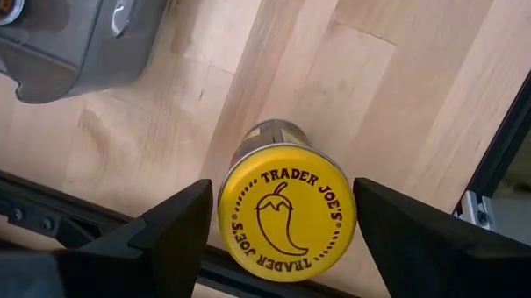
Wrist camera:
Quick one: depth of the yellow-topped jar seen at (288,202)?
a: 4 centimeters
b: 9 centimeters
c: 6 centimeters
b

